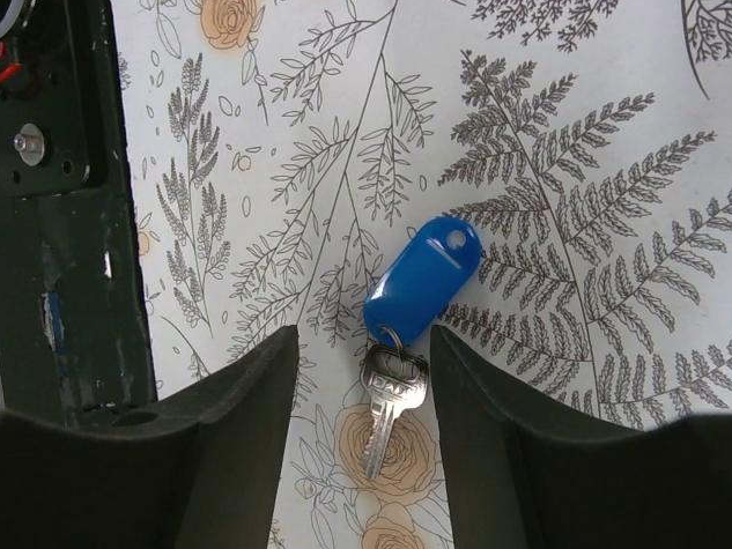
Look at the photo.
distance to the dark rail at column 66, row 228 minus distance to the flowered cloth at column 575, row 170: 3.8 in
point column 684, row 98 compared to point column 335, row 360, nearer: point column 684, row 98
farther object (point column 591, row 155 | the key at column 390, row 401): the key at column 390, row 401
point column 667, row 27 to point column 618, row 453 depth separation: 3.0 in
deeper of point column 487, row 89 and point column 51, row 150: point column 51, row 150
